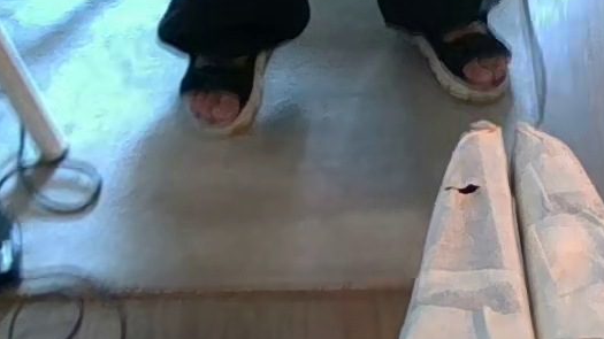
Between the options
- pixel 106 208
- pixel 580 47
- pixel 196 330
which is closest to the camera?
pixel 196 330

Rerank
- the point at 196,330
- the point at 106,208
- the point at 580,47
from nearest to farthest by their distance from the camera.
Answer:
the point at 196,330, the point at 106,208, the point at 580,47

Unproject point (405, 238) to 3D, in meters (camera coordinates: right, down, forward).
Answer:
(0.137, 0.092, 0.982)

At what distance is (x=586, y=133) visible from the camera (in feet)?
3.48

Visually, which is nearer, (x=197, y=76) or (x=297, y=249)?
(x=297, y=249)

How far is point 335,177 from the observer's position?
1084mm

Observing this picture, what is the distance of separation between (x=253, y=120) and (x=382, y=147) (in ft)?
0.70

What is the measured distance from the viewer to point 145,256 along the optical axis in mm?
1040

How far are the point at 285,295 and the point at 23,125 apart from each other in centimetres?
46.4

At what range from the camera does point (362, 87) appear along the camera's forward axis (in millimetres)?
1214

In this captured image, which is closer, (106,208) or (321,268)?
(321,268)

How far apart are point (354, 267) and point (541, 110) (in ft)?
1.28

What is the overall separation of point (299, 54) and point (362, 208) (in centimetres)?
37.2

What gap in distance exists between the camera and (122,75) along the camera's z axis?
4.355ft

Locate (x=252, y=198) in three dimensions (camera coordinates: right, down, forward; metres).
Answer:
(-0.066, 0.041, 1.081)

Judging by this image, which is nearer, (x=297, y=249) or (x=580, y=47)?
(x=297, y=249)

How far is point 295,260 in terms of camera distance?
3.257ft

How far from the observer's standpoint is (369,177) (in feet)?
3.52

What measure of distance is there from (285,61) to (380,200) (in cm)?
36.3

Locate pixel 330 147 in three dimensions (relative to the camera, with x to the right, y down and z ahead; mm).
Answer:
(45, -32, 1127)

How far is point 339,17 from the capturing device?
53.39 inches

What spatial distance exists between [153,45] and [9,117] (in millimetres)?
257

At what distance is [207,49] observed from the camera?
3.877ft
